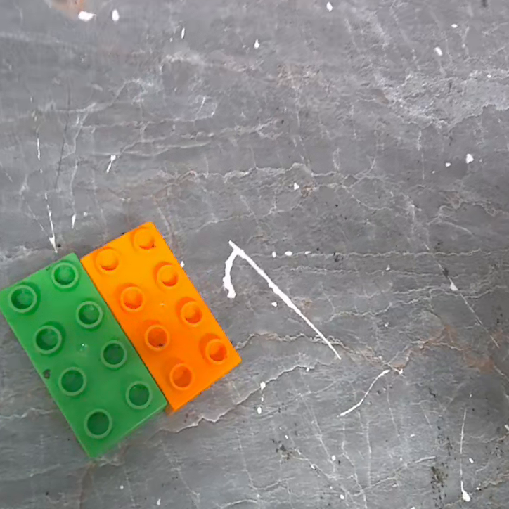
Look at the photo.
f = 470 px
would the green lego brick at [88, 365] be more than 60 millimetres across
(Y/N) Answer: N
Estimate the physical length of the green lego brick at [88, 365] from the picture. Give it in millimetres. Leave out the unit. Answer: 63
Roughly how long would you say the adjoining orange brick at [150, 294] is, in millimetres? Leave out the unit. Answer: 63
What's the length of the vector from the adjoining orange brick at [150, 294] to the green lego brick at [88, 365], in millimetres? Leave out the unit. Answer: 33
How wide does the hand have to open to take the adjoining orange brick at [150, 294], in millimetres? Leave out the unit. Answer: 31
